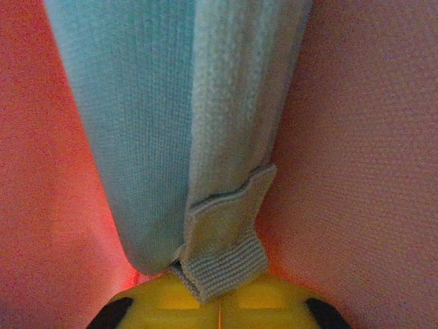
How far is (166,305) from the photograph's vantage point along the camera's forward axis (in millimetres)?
65

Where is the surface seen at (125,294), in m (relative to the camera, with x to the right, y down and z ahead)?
(-0.023, 0.032, 0.066)

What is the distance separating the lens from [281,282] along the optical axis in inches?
2.81

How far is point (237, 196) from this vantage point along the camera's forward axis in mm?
68

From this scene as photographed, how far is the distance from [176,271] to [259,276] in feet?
0.078

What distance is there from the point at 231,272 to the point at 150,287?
22 millimetres

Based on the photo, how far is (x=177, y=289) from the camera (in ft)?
0.233

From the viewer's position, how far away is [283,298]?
67mm

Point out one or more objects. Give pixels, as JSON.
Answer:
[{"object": "pale blue knitted cloth", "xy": [158, 123]}]

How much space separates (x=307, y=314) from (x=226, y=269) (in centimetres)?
2.4

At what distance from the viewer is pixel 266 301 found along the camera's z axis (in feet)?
0.229

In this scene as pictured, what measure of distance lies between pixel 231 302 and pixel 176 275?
0.018m

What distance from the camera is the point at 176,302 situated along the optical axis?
0.065m

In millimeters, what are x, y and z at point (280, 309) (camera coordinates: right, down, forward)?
(14, 32, 61)

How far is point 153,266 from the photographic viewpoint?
3.19 inches
